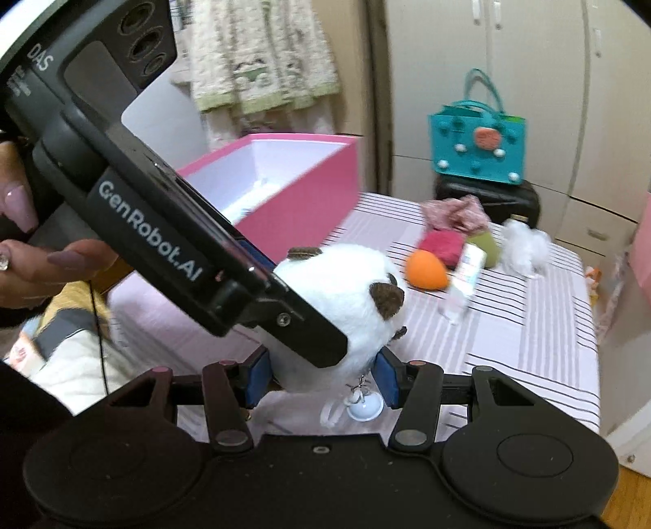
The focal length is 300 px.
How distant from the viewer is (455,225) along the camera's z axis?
1.104ft

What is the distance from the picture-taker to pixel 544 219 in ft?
2.934

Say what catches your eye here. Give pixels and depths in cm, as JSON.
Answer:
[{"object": "plush", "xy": [349, 301], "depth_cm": 12.0}]

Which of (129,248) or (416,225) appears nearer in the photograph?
(129,248)

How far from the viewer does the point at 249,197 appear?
521 mm

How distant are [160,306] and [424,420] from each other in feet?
1.130

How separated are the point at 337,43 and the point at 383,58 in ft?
0.838

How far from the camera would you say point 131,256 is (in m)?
0.066

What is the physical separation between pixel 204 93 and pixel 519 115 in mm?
1028

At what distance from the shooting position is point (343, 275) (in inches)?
4.82

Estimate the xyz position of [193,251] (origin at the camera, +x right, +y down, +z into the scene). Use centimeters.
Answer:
(-3.3, -0.8, 7.3)

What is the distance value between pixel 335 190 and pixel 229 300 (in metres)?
0.343

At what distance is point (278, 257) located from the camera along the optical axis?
319 millimetres

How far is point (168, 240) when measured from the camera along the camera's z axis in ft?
0.228

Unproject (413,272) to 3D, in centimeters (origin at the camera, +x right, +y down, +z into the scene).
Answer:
(9.9, -1.0, 30.8)

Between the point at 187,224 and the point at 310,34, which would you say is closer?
the point at 187,224

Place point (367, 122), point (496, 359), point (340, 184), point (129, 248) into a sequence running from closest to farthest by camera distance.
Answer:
point (129, 248) → point (496, 359) → point (340, 184) → point (367, 122)

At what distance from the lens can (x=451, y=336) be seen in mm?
265
